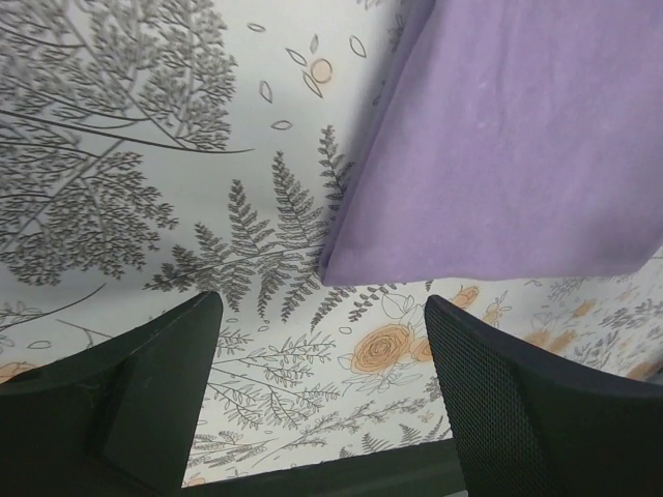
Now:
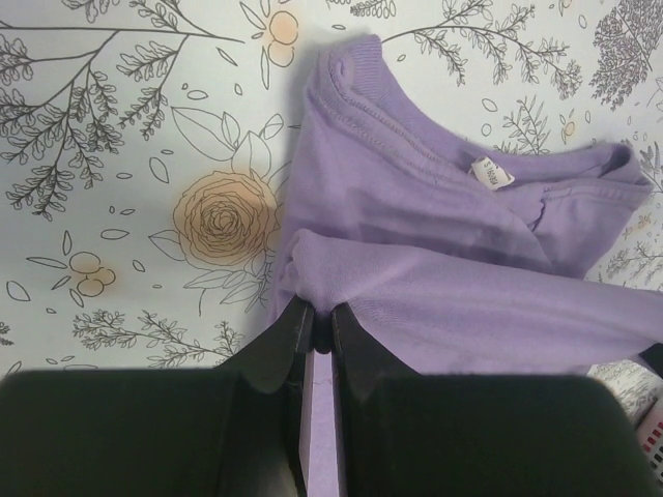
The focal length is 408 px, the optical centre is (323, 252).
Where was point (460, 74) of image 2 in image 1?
out of view
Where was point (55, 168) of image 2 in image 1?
out of view
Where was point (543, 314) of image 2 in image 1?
out of view
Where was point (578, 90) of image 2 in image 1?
out of view
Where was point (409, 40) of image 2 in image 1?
out of view
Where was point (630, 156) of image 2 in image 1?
out of view
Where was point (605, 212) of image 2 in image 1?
out of view
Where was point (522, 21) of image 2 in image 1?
out of view
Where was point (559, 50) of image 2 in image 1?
out of view
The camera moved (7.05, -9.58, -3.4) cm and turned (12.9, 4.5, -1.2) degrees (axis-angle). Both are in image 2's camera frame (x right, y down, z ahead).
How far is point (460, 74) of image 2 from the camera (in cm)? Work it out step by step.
Same point in image 1: out of view, so can't triangulate
Depth by eye ≈ 17.6 cm
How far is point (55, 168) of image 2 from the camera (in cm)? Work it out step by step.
Same point in image 1: out of view, so can't triangulate
Depth by eye ≈ 12.6 cm
